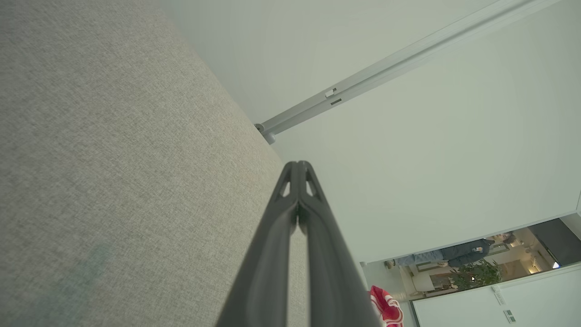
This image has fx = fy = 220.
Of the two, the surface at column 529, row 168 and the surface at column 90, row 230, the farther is the surface at column 529, row 168.
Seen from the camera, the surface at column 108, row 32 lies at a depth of 20 centimeters.
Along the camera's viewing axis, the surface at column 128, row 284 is 14 centimeters out.
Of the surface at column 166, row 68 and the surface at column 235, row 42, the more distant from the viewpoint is the surface at column 235, row 42.
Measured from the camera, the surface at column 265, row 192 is 33 centimeters away.
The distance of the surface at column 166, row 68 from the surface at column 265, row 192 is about 20 centimeters.
